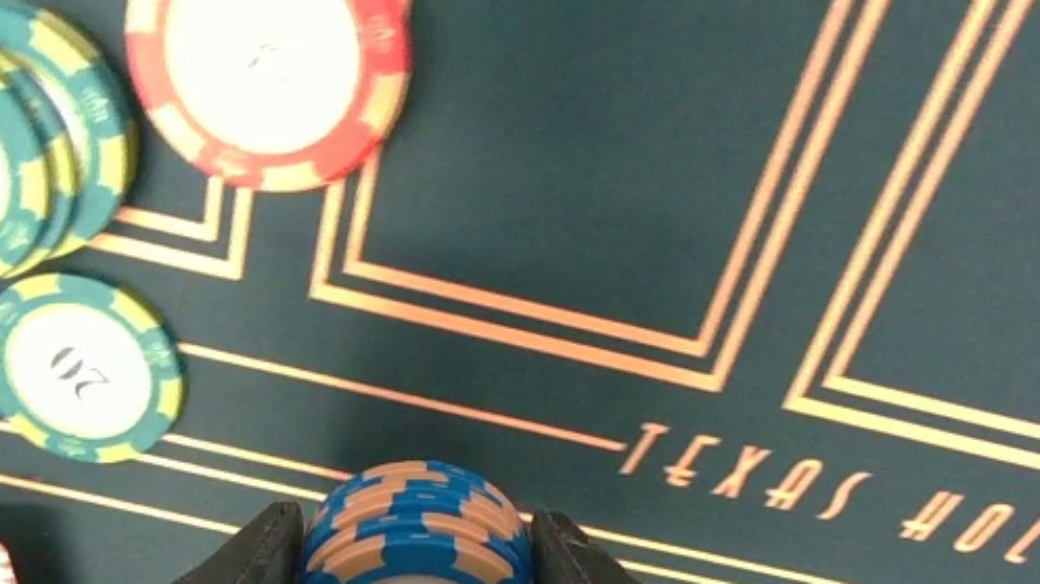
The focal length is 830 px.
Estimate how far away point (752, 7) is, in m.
0.126
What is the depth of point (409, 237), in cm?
14.5
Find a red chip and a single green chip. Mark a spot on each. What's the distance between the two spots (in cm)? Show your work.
Red chip: at (266, 49), depth: about 11.7 cm
Single green chip: at (78, 365), depth: about 15.6 cm
Offset in the image plane: about 6.1 cm
Depth offset = 15.6 - 11.7 = 3.9 cm
Distance = sqrt(offset in the image plane^2 + depth offset^2) = sqrt(6.1^2 + 3.9^2) = 7.2 cm
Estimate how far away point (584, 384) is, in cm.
15.6
